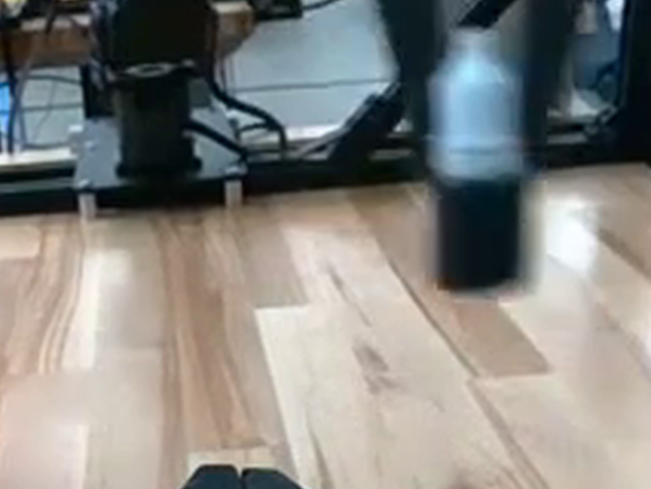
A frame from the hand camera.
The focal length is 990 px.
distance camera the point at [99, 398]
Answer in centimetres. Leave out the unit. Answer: 48
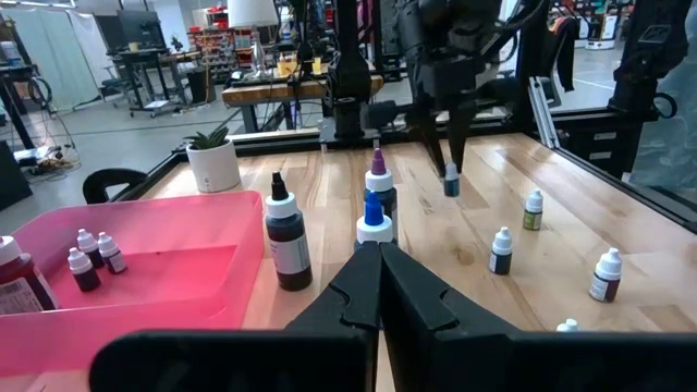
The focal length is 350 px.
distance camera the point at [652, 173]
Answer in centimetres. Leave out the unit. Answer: 124
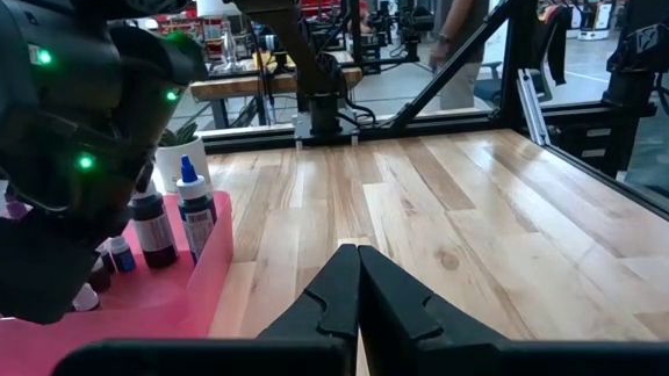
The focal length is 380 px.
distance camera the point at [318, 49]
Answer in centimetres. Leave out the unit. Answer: 66
